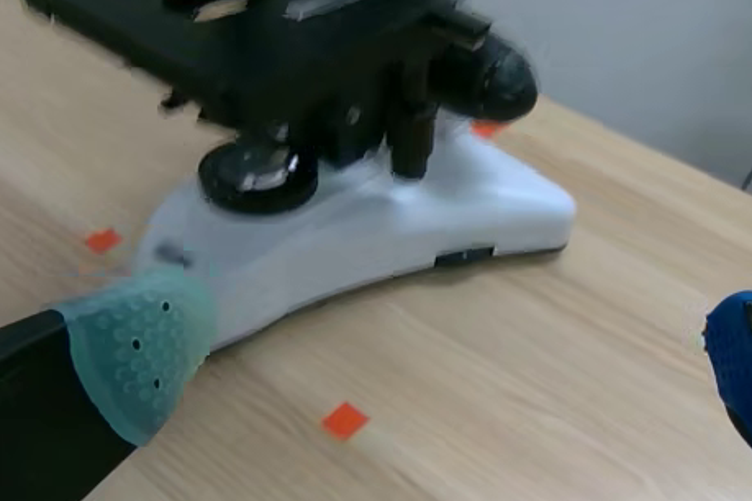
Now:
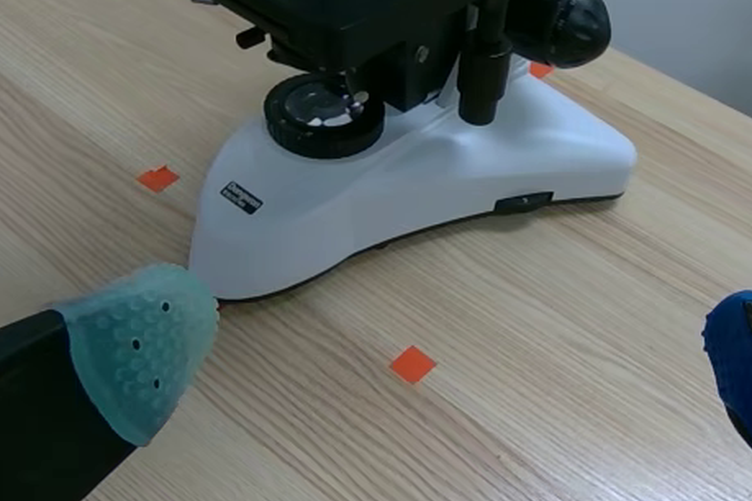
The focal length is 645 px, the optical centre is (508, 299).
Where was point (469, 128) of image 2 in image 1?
[404, 185]
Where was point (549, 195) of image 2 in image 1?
[490, 250]
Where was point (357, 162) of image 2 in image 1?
[291, 219]
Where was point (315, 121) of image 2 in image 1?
[248, 182]
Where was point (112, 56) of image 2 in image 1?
[64, 123]
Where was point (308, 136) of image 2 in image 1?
[241, 196]
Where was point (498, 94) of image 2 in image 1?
[427, 151]
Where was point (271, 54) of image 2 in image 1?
[200, 120]
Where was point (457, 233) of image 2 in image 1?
[398, 289]
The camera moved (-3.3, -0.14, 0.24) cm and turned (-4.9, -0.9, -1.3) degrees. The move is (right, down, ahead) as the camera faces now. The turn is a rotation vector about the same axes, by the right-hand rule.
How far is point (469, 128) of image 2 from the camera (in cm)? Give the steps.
Match in image 1: (404, 185)
Lens distortion: small
Corrected for the turn = (404, 185) rotated by (4.9, 0.9, 1.3) degrees = (416, 125)
Disparity in x = 416 - 469 = -53 px
Pixels from centre = 416 - 508 = -92 px
Depth = (focal length × move right - pixels from centre × move ahead) / disparity = (645 × (-3.3) - (-92) × 0.24) / (-53) = (-2128.5 - (-22.08)) / (-53) = -2106.42 / (-53) = 39.7 cm
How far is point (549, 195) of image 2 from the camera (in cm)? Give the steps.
Match in image 1: (490, 250)
Lens distortion: small
Corrected for the turn = (490, 250) rotated by (4.9, 0.9, 1.3) degrees = (502, 194)
Disparity in x = 502 - 549 = -47 px
Pixels from centre = 502 - 508 = -6 px
Depth = (focal length × move right - pixels from centre × move ahead) / disparity = (645 × (-3.3) - (-6) × 0.24) / (-47) = (-2128.5 - (-1.44)) / (-47) = -2127.06 / (-47) = 45.3 cm
